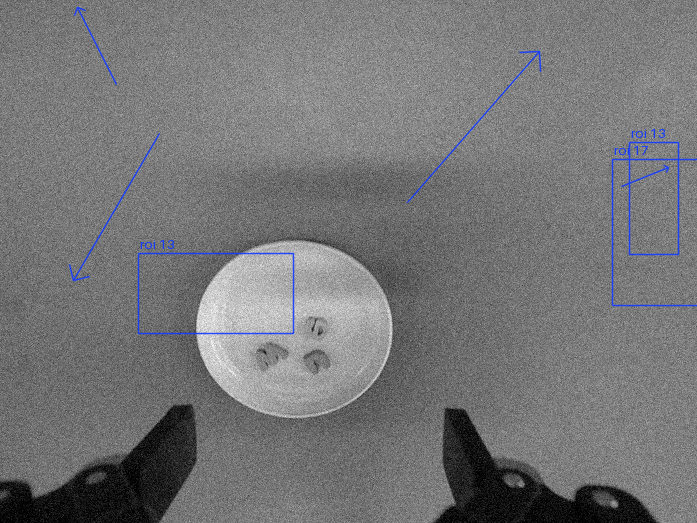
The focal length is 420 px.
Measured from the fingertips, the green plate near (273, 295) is 284 mm away.
